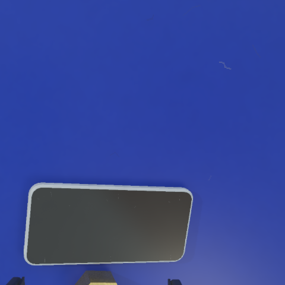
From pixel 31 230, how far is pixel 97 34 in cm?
16.3

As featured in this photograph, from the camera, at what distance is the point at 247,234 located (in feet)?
1.306

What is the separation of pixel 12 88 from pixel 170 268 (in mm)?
214

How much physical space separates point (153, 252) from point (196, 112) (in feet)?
0.422

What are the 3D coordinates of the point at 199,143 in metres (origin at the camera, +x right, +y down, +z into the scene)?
(0.050, 0.001, 0.361)

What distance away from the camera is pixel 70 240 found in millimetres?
332

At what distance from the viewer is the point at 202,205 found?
0.375 metres

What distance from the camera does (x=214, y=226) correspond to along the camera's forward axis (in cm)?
38.4

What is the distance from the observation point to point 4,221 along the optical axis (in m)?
0.319

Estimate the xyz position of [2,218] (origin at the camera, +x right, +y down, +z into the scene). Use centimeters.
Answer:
(-11.1, 6.1, 31.8)

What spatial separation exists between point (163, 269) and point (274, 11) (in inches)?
9.88

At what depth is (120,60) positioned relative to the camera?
32.3cm

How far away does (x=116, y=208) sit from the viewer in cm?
33.9

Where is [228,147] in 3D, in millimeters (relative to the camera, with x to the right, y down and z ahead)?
(78, 4, 372)

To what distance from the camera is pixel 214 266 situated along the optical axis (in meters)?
0.393

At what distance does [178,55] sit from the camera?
33.8 centimetres

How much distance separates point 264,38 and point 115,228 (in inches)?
8.27
